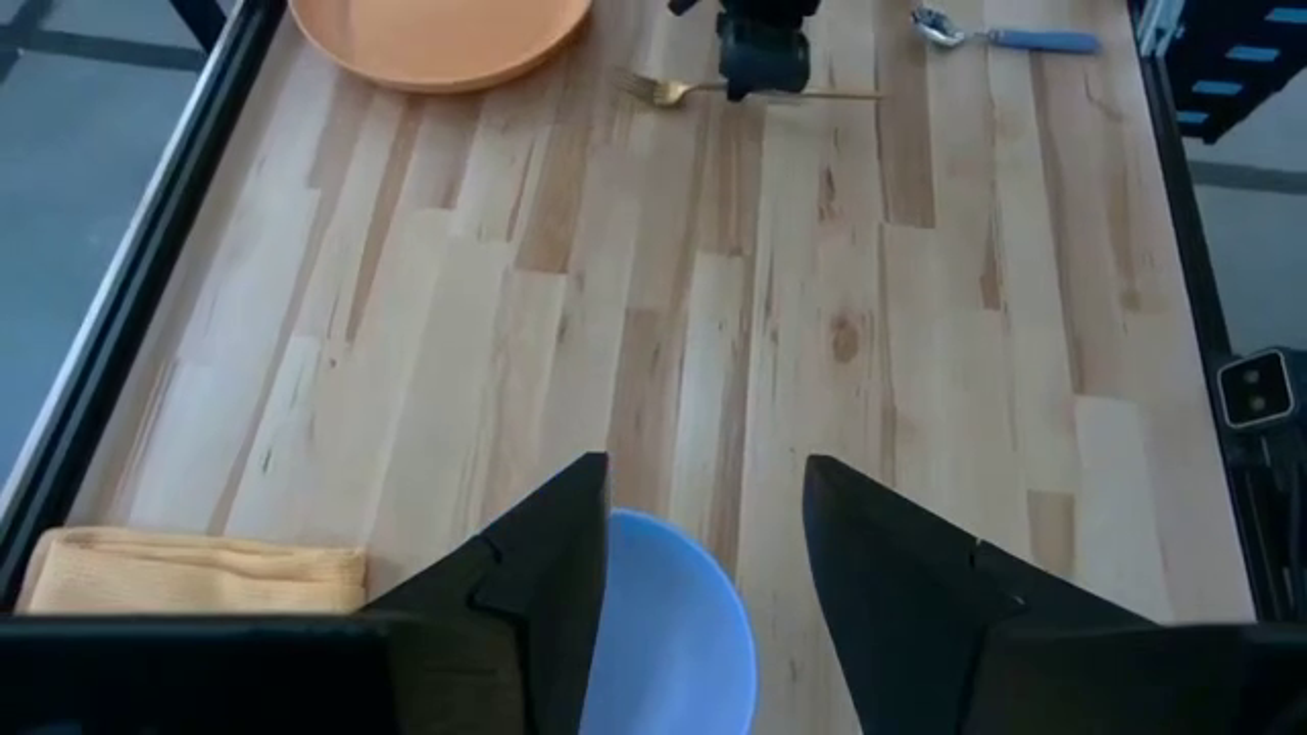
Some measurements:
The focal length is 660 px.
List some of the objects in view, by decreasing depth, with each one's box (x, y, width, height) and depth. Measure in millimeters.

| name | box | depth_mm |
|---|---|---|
| blue handled spoon | [911, 6, 190, 49] | 570 |
| blue bowl | [580, 508, 178, 227] | 371 |
| folded yellow cloth | [18, 527, 348, 85] | 367 |

